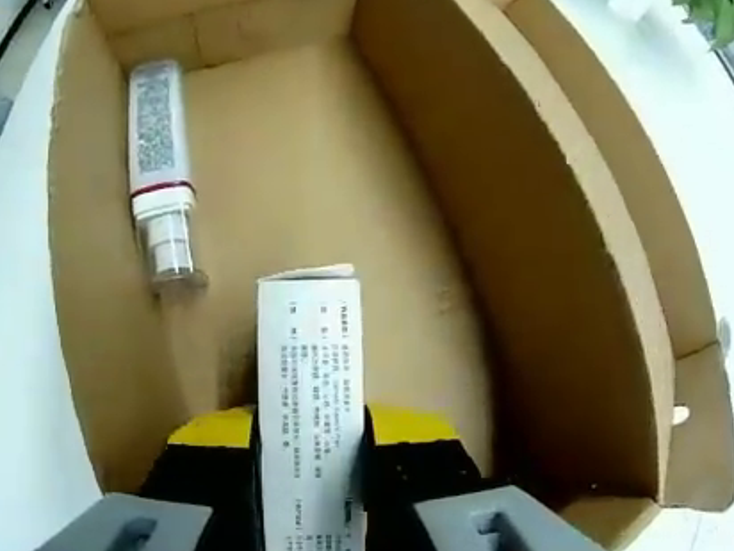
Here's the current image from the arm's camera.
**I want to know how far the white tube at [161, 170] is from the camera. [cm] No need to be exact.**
Roughly 14 centimetres from the viewpoint.

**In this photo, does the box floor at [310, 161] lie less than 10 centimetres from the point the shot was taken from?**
no

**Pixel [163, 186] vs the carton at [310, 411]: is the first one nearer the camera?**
no

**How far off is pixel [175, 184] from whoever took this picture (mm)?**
141 millimetres or so.

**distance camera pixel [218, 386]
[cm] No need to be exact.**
It's 15 centimetres away.

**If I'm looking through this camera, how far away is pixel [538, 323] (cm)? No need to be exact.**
The camera is 15 centimetres from pixel [538, 323].

